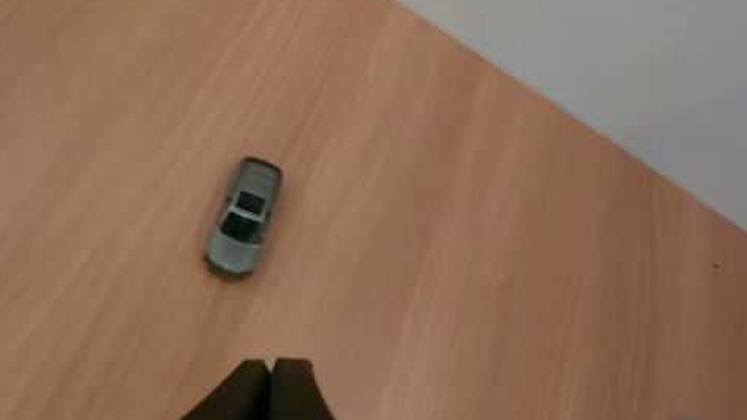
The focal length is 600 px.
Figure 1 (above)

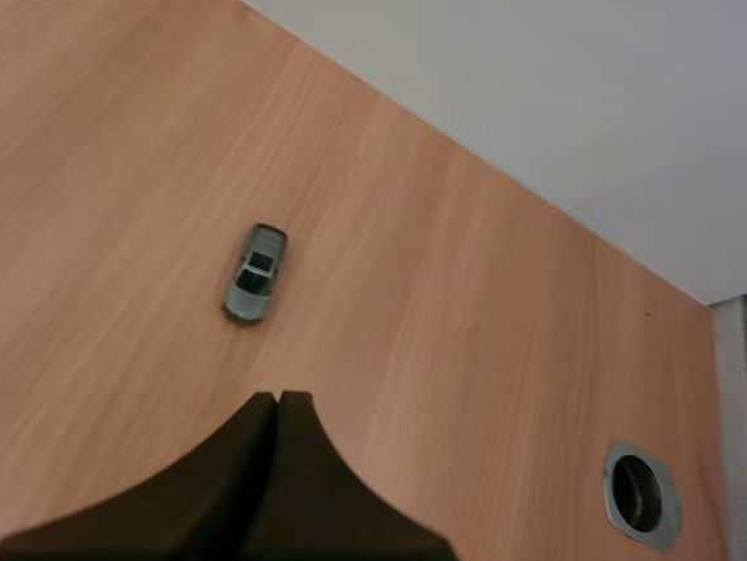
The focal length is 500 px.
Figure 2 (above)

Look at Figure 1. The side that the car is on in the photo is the left.
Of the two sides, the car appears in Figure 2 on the left.
